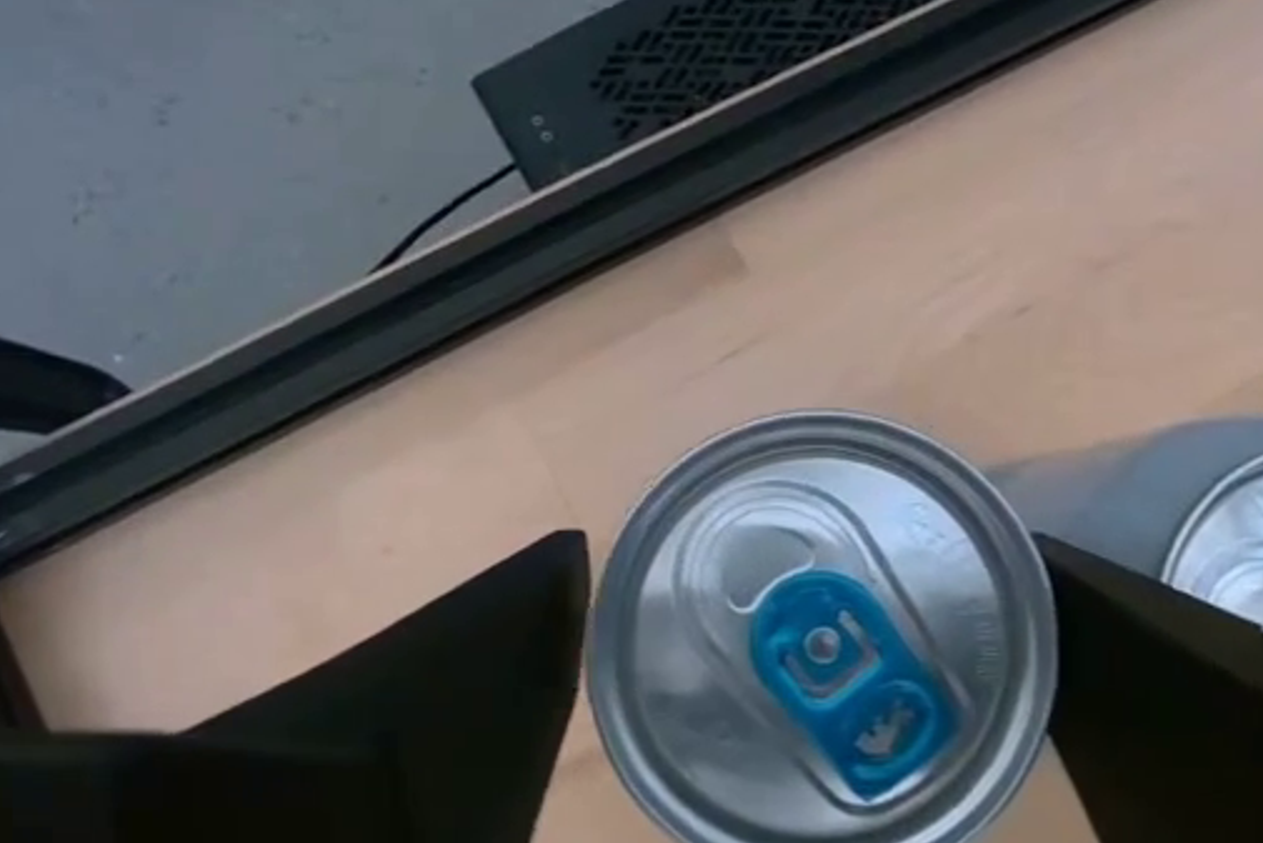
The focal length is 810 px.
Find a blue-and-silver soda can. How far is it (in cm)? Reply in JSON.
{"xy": [824, 629], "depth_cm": 8.9}
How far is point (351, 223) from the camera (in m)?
1.023
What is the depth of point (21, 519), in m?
0.214
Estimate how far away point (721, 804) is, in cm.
8.6
